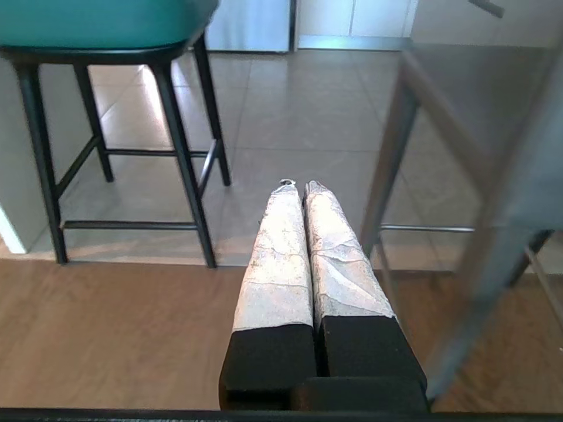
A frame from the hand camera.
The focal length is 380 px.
Is the spot at pixel 46,243 at less than 63 centimeters from the camera?
1: Yes 2: No
2
Give me the depth of the spot at pixel 523,322.
1: 91.2 centimeters 2: 47.6 centimeters 3: 24.8 centimeters
1
depth of the spot at pixel 244,62
1: 149.2 centimeters 2: 341.0 centimeters 3: 225.6 centimeters 4: 98.7 centimeters
3
distance from camera to the spot at pixel 542,307?
1: 94.6 centimeters 2: 135.3 centimeters
1
The spot at pixel 39,297 vs the spot at pixel 403,87: is the first one nearer the camera?
1: Yes 2: No
2
Is the separation between the spot at pixel 380,219 and the camera under 100 centimeters?
1: Yes 2: No
1
Length of the straight line joining the spot at pixel 39,297 and the spot at pixel 542,307?
1: 58.4 centimeters 2: 123.9 centimeters
2
Determine the distance from the spot at pixel 403,87 to the spot at pixel 244,62.
1: 178.9 centimeters 2: 322.5 centimeters
1
